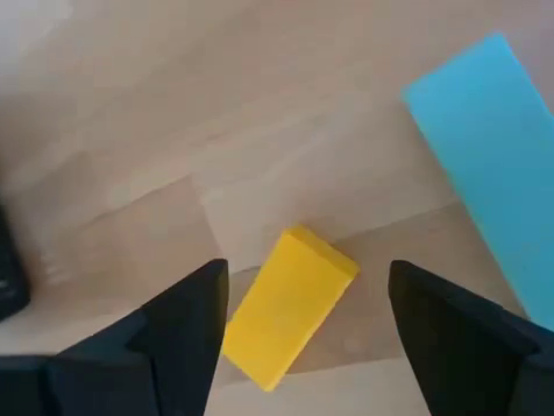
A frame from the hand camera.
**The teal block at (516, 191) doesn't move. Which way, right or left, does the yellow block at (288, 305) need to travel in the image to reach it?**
right

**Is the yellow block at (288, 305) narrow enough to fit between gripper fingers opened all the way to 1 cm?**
No.

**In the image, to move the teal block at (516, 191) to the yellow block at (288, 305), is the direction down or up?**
down

